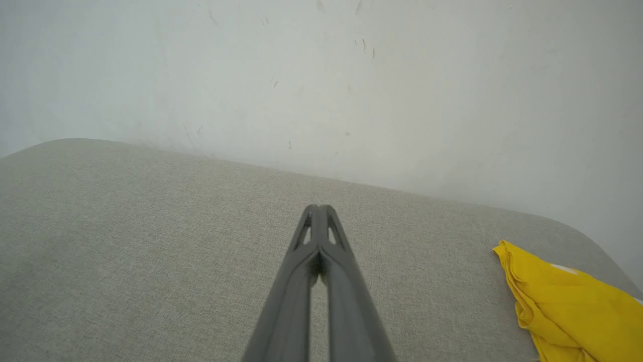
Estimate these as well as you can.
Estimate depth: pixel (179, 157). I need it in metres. 0.463 m
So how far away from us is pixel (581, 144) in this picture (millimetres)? 418 mm
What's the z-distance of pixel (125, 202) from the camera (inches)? 12.7 in
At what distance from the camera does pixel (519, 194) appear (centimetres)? 49.8 cm
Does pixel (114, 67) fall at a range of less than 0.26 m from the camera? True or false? false
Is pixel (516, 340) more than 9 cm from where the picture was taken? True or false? true
